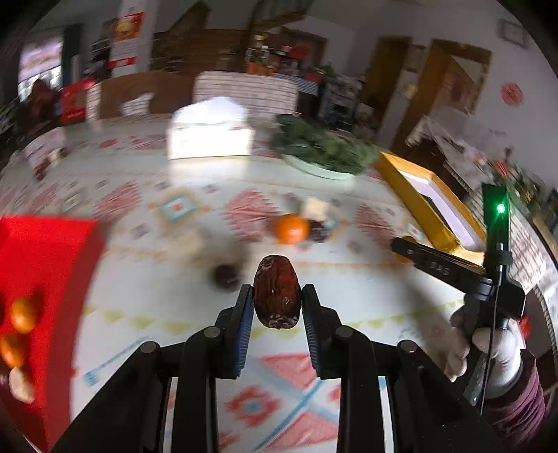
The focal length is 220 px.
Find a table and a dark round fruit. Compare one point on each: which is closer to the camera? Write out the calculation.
Table: at (349, 286), depth ≈ 21.5 cm
Dark round fruit: at (227, 275), depth ≈ 16.8 cm
Compare the depths: 16.8 < 21.5
Closer to the camera: dark round fruit
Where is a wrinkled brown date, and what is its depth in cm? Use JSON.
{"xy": [277, 296], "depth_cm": 10.6}
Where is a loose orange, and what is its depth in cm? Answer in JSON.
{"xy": [291, 228], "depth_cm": 22.2}
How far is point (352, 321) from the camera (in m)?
0.186
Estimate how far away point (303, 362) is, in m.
0.151
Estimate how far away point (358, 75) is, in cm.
295.9
